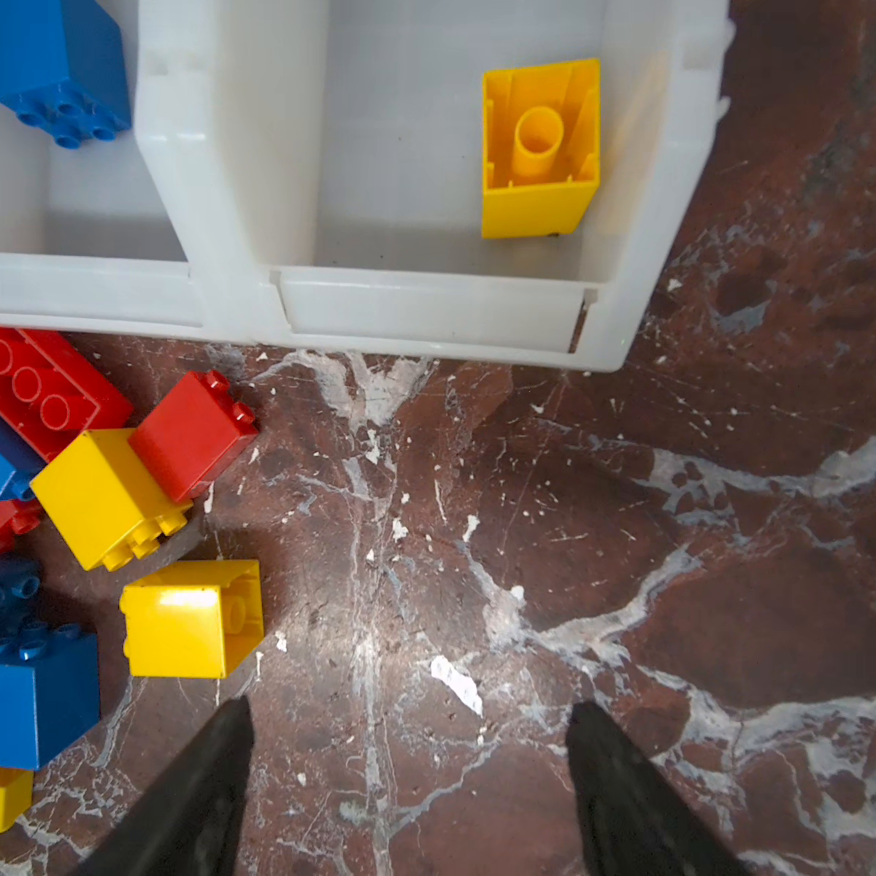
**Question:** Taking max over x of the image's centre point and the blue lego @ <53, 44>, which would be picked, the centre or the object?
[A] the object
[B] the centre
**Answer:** B

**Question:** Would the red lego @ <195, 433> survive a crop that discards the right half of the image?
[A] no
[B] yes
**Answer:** B

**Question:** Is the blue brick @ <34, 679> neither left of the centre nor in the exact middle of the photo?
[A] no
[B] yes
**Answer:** A

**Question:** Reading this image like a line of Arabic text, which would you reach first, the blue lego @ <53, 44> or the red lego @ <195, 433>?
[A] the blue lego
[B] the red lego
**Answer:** B

